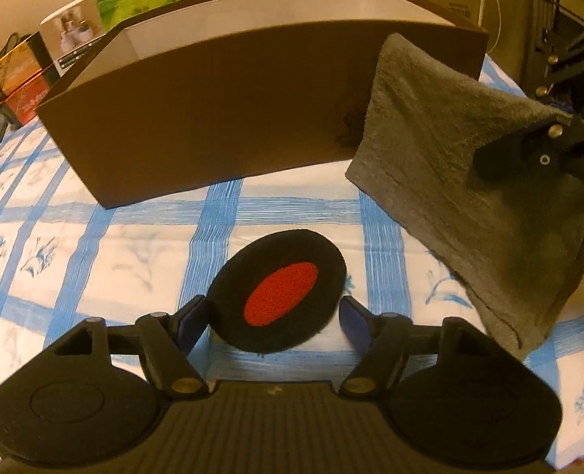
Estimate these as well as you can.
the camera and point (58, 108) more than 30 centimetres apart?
no
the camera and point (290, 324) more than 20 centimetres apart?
no
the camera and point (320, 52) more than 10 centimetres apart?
yes
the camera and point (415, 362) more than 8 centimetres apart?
yes
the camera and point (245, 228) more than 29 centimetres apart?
no
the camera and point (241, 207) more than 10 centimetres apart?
yes
